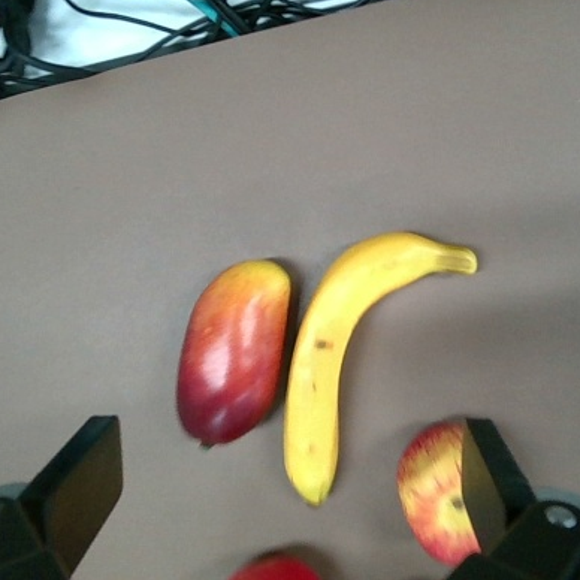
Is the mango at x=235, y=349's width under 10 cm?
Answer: Yes
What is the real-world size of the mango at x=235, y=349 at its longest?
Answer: ~11.4 cm
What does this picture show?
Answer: It shows fruit on a plain greyish-brown surface, seen from above between the dark jaws of a gripper.
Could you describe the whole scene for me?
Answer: Several pieces of fruit rest on a plain greyish-brown surface: a red and yellow mango beside a curved yellow banana, a red and yellow apple at the lower right, and a red rounded object partly cut off at the bottom. Dark gripper jaws reach in from the two lower corners, with the right one covering part of the apple. A tangle of mostly black cables is visible beyond the edge of the surface at the top left.
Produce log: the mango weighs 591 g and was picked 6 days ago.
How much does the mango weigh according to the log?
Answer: The mango weighs 591 g.
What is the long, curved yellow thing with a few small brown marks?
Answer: A banana.
